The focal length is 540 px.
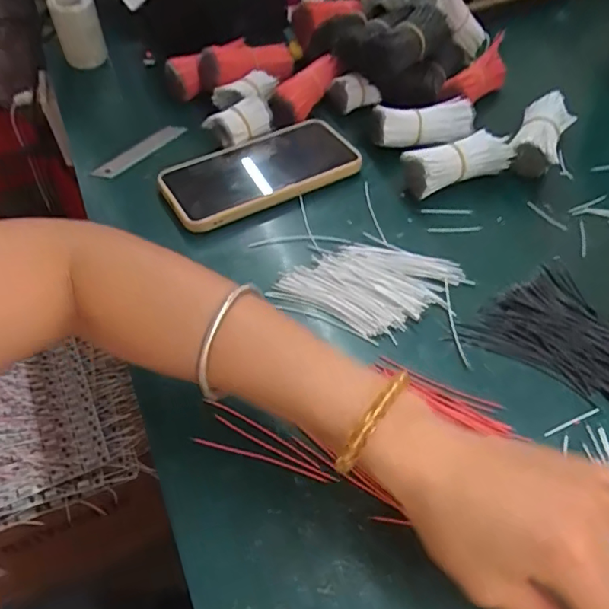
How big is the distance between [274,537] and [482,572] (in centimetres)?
10.7

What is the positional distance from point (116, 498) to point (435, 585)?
1.393 feet

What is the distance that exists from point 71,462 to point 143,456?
0.260 ft

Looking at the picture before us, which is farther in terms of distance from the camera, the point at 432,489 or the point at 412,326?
the point at 412,326

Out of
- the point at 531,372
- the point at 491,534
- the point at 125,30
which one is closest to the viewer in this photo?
the point at 491,534

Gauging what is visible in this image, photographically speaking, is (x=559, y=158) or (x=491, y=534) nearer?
(x=491, y=534)

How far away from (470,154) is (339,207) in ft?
0.374

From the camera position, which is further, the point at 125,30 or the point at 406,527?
the point at 125,30

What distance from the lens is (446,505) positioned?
23.2 centimetres

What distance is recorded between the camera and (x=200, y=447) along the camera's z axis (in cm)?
31.7

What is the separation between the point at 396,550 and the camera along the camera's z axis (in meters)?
0.280

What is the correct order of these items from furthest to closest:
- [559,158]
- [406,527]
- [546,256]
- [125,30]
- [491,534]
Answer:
1. [125,30]
2. [559,158]
3. [546,256]
4. [406,527]
5. [491,534]

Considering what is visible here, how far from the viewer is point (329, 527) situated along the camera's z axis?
284 mm

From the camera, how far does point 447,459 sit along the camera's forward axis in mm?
242

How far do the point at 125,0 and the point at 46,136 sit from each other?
8.43 inches

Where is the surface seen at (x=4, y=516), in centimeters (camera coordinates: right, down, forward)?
(-31.9, 22.5, 55.5)

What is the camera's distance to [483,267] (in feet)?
1.345

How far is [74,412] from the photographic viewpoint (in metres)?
0.638

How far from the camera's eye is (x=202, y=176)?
0.478m

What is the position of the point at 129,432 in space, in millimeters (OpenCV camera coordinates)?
(-206, 150, 622)

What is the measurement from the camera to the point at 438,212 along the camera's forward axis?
0.449m

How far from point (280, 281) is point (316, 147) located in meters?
0.158

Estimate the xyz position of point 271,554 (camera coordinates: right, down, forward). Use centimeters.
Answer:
(-1.7, 13.1, 27.5)
